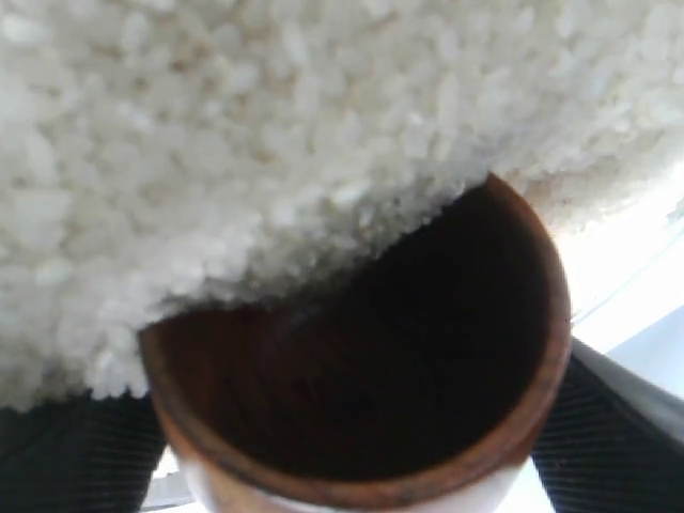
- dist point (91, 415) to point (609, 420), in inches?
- 3.1 inches.
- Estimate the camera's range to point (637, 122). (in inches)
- 4.2 inches.
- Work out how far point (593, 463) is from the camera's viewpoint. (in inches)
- 3.4 inches.
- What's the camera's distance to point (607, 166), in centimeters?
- 11.9 centimeters.
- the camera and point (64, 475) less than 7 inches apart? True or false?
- True.
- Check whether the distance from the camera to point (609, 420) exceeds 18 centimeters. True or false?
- False.
